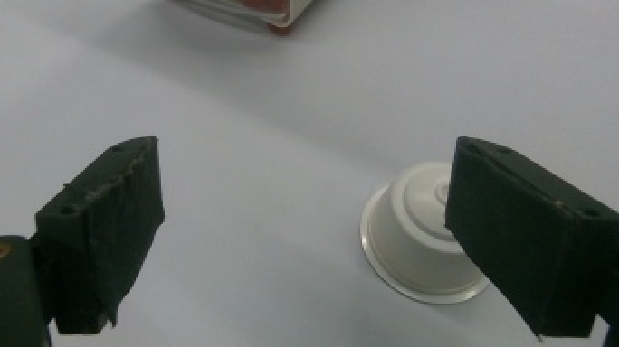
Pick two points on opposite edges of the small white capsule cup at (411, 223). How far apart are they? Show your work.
Real span ≈ 5.1 cm
Endpoints: (396, 176), (438, 305)
Span in the image = sqrt((438 - 396)^2 + (305 - 176)^2) = 136 px
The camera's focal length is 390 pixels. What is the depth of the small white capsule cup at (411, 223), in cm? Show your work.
Depth = focal length * real span / span in the image = 390 * 5.1 / 136 = 14.6 cm
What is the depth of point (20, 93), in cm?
23.6
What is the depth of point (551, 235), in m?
0.066
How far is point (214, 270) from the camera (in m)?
0.162
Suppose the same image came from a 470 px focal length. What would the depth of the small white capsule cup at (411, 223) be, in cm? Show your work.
Depth = focal length * real span / span in the image = 470 * 5.1 / 136 = 17.6 cm
